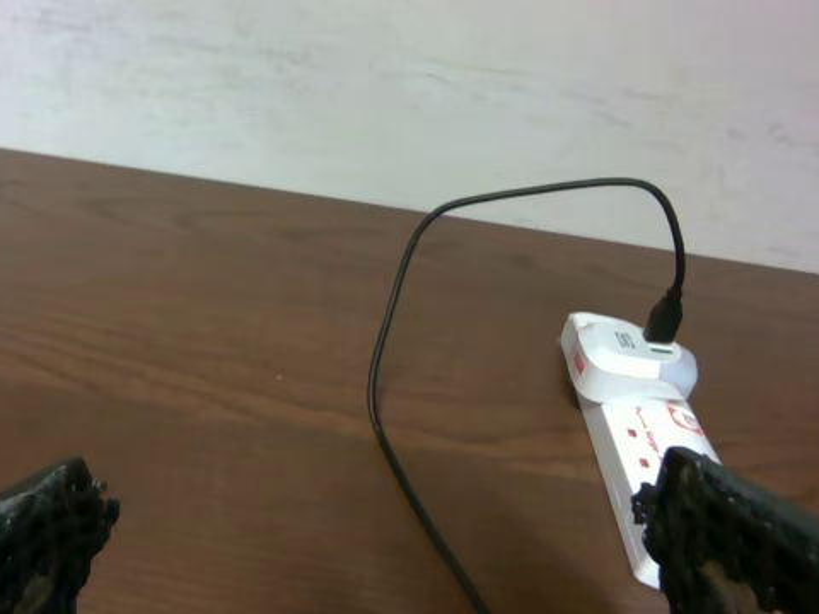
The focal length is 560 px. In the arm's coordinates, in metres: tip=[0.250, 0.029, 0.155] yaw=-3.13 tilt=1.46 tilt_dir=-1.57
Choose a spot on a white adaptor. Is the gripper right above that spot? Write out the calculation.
White adaptor: pixel (632, 374)
Going straight down, the gripper lands: below the picture
Error right in the picture ≈ 0.172 m
Error up in the picture ≈ 0.205 m
Picture right, in the arm's axes = (cos(yaw), sin(yaw)) = (cos(-3.13), sin(-3.13)) = (-1.000, -0.012)
Picture up, in the arm's axes = (-sin(yaw), cos(yaw)) = (0.012, -1.000)
Move = error right * picture right + error up * picture up = 0.172 * (-1.000, -0.012) + 0.205 * (0.012, -1.000) = (-0.170, -0.207) m
Goal = tip + move = (0.250, 0.029) + (-0.170, -0.207) = (0.080, -0.178) m
Length of the move = sqrt((-0.170)^2 + (-0.207)^2) = 0.268 m
Lined up (within 0.02 m)? 0.268 >= 0.02, so no
